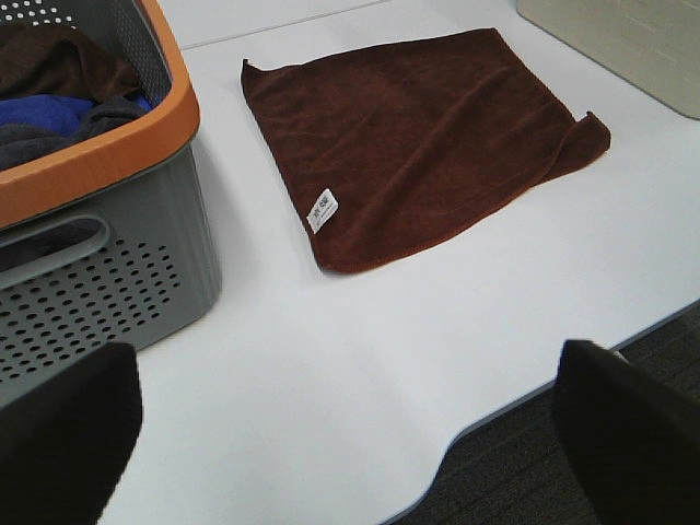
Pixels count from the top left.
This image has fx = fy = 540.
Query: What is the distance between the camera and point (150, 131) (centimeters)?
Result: 28
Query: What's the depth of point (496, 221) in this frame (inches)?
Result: 19
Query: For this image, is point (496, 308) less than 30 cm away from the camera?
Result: No
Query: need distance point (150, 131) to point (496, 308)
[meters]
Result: 0.29
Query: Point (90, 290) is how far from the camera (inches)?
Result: 13
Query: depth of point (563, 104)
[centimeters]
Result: 60
